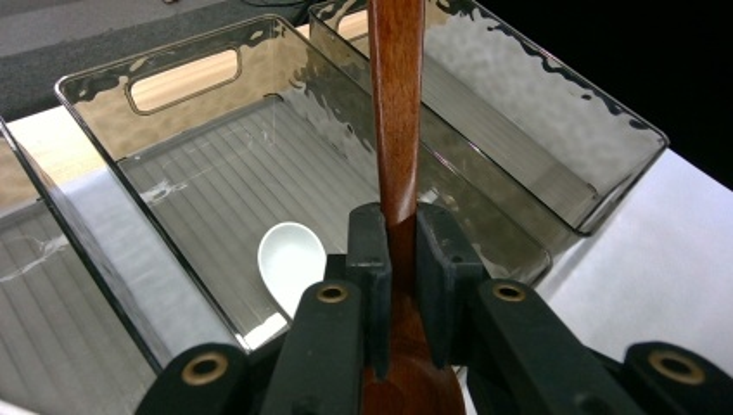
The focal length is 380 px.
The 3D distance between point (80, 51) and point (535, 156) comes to 137.1 centimetres.
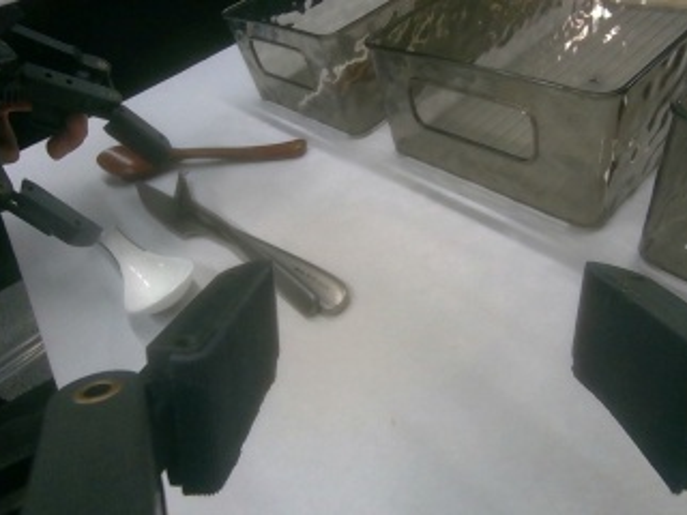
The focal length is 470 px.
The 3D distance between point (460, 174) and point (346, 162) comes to 8.7 centimetres.
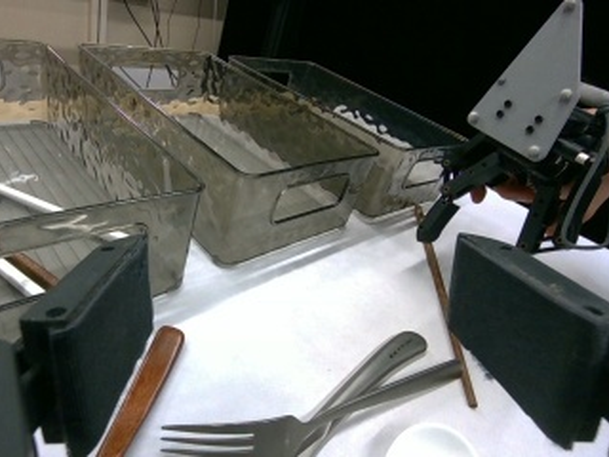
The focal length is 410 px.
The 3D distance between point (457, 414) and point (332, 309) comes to 9.8 centimetres.
